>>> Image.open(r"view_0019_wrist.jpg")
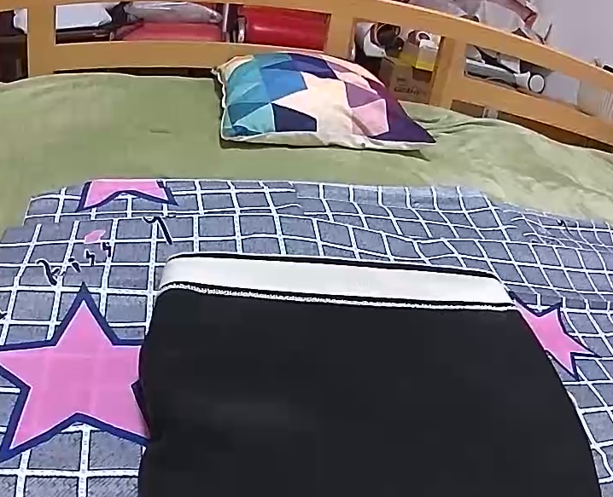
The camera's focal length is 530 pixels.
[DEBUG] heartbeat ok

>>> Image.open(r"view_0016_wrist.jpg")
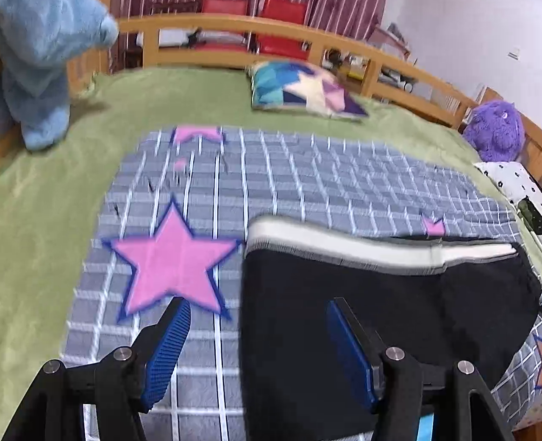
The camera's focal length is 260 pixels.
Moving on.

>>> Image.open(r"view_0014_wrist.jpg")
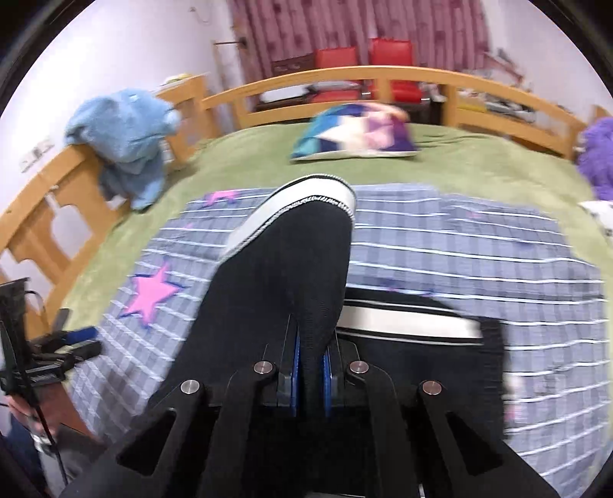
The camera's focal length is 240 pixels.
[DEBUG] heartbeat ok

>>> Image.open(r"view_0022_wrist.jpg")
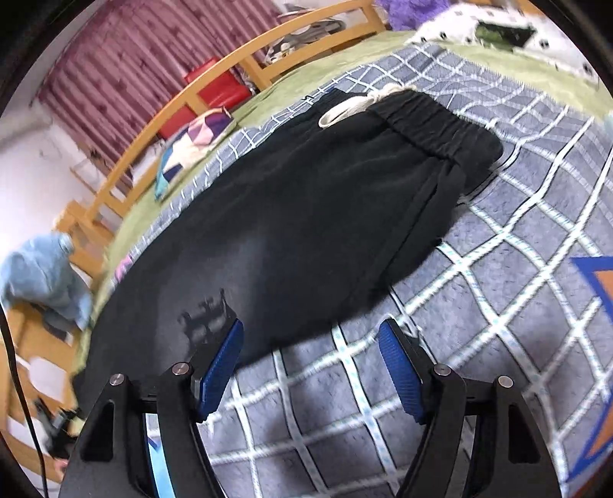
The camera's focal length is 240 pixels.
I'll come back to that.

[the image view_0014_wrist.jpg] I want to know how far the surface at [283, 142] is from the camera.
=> Estimated at 779 mm.
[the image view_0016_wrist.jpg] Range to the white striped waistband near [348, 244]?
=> Maybe 327 mm.
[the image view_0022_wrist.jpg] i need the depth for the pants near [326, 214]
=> About 156 mm from the camera.
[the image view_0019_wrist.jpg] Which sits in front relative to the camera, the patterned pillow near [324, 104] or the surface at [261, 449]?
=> The surface at [261, 449], I think.
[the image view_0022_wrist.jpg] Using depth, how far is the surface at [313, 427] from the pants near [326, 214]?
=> That's roughly 132 mm.
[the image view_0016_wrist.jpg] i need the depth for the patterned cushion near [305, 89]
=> That's 690 mm.
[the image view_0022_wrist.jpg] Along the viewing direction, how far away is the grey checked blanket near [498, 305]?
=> Approximately 88 mm.
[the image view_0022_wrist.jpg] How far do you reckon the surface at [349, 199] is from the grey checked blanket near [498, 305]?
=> Approximately 112 mm.
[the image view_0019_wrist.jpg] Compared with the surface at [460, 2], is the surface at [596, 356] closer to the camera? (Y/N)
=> Y
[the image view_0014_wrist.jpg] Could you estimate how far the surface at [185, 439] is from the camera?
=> Its depth is about 42 mm.
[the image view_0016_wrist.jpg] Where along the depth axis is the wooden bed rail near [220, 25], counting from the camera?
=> Estimated at 749 mm.
